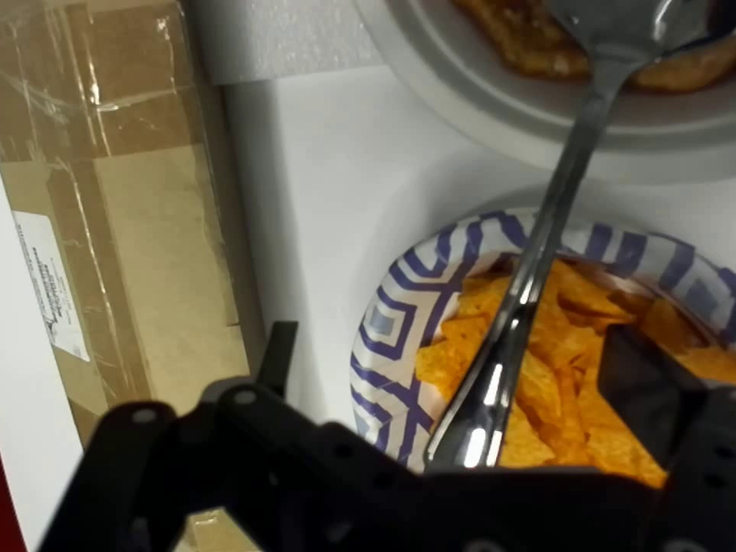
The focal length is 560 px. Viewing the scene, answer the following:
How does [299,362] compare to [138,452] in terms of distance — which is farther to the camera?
[299,362]

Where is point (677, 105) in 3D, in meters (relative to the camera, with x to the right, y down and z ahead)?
(0.076, -0.042, 0.142)

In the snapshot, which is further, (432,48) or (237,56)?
(237,56)

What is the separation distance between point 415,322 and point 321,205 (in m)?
0.069

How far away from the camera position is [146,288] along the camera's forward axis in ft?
0.742

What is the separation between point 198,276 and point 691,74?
0.177 metres

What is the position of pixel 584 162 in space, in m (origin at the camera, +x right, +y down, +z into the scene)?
(0.053, -0.028, 0.141)

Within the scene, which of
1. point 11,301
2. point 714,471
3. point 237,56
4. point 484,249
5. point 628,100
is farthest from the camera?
point 11,301

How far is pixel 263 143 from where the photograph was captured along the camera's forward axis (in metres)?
0.256

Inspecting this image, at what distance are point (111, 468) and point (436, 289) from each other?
14.6cm

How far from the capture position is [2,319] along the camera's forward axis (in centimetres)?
42.8

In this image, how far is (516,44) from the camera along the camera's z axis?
161mm

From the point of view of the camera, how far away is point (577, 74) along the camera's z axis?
0.157 metres

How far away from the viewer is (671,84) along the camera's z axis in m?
0.145

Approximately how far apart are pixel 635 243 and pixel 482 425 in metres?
0.067

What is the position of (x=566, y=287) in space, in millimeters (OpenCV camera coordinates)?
(68, 4, 197)

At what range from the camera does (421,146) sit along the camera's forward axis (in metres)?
0.222

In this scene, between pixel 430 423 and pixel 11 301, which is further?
pixel 11 301

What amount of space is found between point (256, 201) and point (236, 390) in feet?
0.552

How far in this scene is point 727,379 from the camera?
167 mm

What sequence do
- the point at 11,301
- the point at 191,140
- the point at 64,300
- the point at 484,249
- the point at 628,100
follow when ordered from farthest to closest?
1. the point at 11,301
2. the point at 64,300
3. the point at 191,140
4. the point at 484,249
5. the point at 628,100

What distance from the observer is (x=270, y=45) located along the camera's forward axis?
22.3cm
